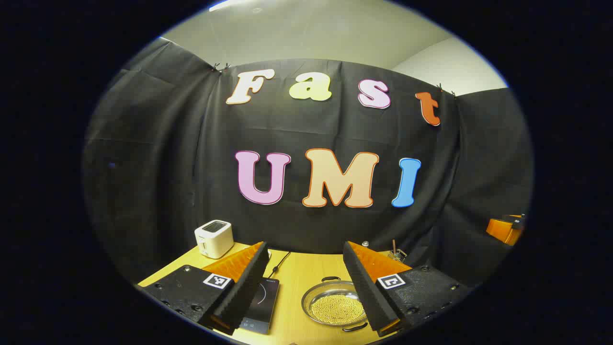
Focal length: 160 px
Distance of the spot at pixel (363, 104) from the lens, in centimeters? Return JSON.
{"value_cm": 73}
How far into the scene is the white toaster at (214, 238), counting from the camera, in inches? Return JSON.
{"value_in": 22}
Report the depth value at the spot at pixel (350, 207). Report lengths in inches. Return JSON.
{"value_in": 30}
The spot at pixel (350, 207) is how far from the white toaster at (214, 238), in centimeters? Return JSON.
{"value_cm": 71}
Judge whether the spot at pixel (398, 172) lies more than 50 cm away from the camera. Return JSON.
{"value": true}
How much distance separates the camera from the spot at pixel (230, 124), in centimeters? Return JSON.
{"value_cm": 78}
